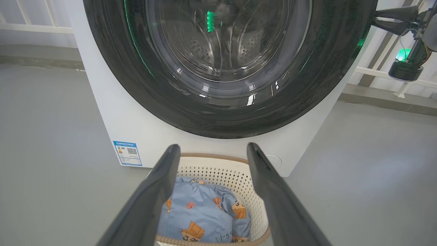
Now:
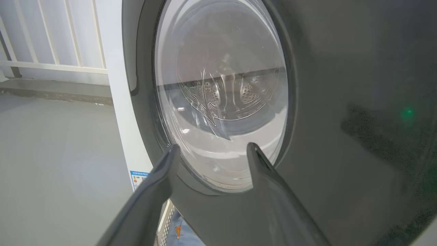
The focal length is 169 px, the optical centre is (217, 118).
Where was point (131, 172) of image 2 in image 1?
[114, 142]
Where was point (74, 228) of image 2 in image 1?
[56, 202]
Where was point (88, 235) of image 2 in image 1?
[71, 209]
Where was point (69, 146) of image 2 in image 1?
[48, 116]
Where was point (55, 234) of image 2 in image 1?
[36, 209]
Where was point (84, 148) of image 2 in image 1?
[65, 118]
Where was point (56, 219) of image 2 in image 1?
[36, 193]
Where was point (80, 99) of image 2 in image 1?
[59, 65]
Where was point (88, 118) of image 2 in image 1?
[69, 86]
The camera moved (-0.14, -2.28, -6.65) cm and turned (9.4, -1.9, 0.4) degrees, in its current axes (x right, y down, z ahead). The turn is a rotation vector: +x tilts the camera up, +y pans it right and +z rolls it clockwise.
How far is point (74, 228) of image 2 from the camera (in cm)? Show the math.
In image 1: (56, 202)
Lens distortion: too large to triangulate
Depth: about 48.5 cm
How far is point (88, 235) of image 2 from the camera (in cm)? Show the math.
In image 1: (71, 209)
Lens distortion: too large to triangulate
Depth: about 47.3 cm
